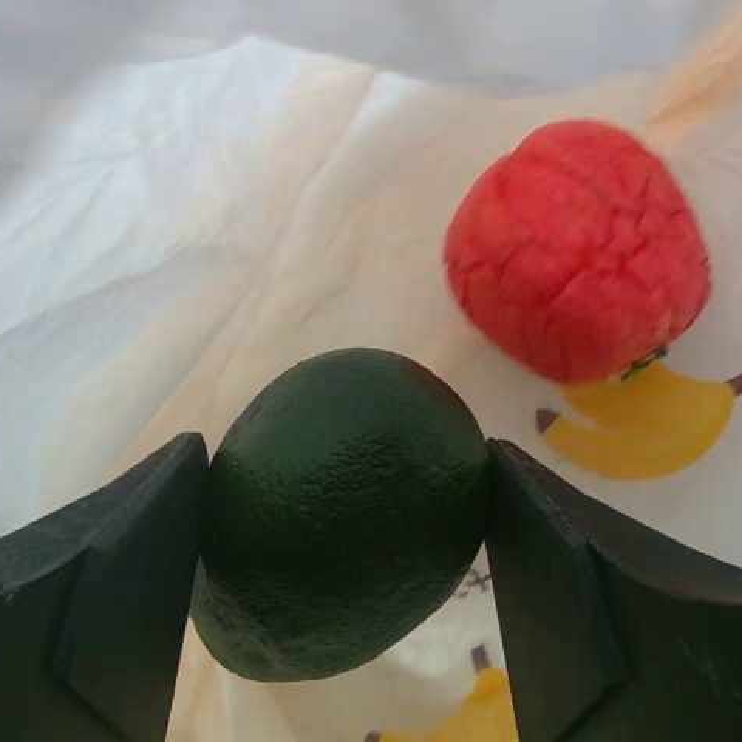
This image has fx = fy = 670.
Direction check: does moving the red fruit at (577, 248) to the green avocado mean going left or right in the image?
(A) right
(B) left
(B) left

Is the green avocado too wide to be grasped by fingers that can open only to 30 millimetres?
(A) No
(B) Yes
(B) Yes

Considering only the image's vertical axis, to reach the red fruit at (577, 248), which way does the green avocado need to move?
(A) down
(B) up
(B) up

